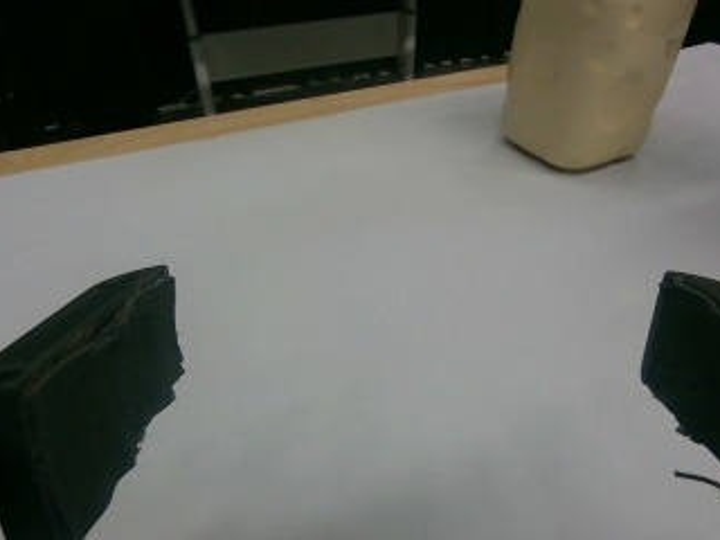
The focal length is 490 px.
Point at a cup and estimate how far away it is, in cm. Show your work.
Position in the image: (590, 77)
Opposite edges: (507, 85), (664, 85)
Apparent span = 664 - 507 = 157 px
True span ≈ 9.7 cm
Depth = focal length × true span / apparent span = 490 × 9.7 / 157 = 30.3 cm
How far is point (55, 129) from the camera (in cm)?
165.8
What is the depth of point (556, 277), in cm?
24.9
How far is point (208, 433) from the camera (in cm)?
18.1
